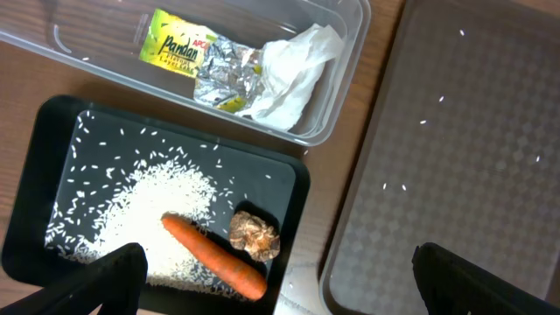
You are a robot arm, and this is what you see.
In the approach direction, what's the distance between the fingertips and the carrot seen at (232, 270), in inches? 5.8 inches.
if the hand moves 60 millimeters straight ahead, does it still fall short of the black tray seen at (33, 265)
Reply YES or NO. YES.
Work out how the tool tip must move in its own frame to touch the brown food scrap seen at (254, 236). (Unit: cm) 3.0 centimeters to the left, 13.8 centimeters down and 16.6 centimeters forward.
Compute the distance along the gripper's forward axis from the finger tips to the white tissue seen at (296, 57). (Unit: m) 0.227 meters.
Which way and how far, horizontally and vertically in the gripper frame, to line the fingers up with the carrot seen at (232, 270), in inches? 2.1 inches to the left and 6.6 inches down.
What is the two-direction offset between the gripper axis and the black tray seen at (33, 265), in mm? 258 millimeters to the left and 157 millimeters down.
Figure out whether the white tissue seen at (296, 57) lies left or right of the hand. Right.
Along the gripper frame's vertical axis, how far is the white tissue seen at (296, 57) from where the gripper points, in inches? 1.5 inches up.
